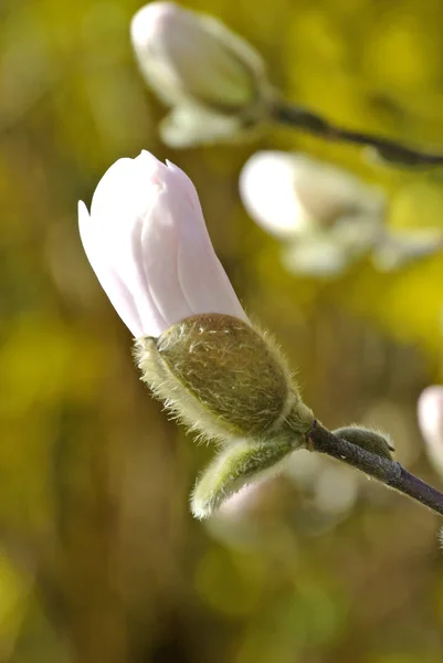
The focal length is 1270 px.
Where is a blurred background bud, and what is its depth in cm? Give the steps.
Location: (305, 195)
Edges: (240, 183), (383, 209)
Span in pixels = √((383 - 240)² + (209 - 183)²) = 145 px
Actual span ≈ 2.9 cm
Distance from the camera = focal length × actual span / span in pixels = 1270 × 2.9 / 145 = 25.4 cm
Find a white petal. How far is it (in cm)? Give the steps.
Location: (107, 273)
Edges: (78, 202), (138, 336)
Span in pixels = √((138 - 78)² + (336 - 202)²) = 147 px
Actual span ≈ 1.7 cm
Distance from the camera = focal length × actual span / span in pixels = 1270 × 1.7 / 147 = 14.7 cm
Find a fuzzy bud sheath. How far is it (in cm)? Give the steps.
Location: (228, 398)
Edges: (186, 318), (267, 473)
Span in pixels = √((267 - 186)² + (473 - 318)²) = 175 px
Actual span ≈ 2.0 cm
Distance from the camera = focal length × actual span / span in pixels = 1270 × 2.0 / 175 = 14.5 cm
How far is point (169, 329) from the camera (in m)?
0.143
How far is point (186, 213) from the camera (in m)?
0.141
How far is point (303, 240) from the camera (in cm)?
25.9
